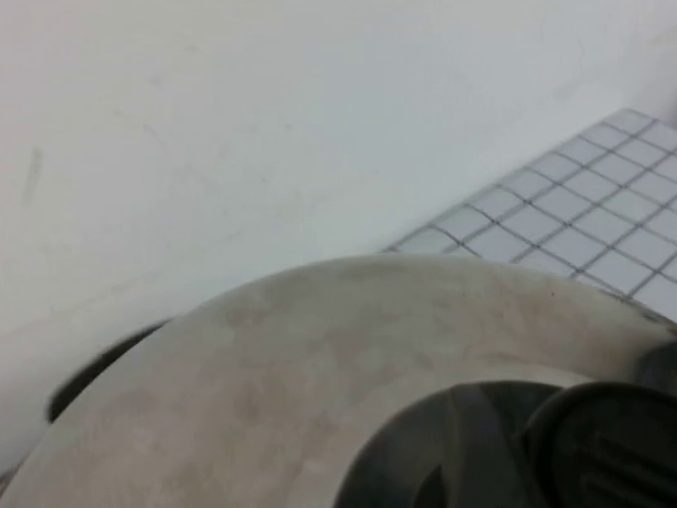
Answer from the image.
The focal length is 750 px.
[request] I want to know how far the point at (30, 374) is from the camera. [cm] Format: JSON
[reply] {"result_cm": 40.0}
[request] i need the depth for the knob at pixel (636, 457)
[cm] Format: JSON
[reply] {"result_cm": 9.1}
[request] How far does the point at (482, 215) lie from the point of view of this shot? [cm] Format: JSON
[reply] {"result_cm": 66.5}
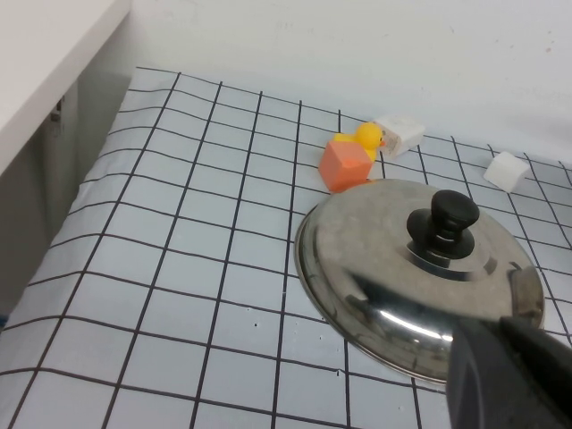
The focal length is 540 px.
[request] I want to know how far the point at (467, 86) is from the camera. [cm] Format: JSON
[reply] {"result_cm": 64.3}
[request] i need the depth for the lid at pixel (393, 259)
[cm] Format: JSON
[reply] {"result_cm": 39.3}
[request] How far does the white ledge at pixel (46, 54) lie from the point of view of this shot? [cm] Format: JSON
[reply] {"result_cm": 45.3}
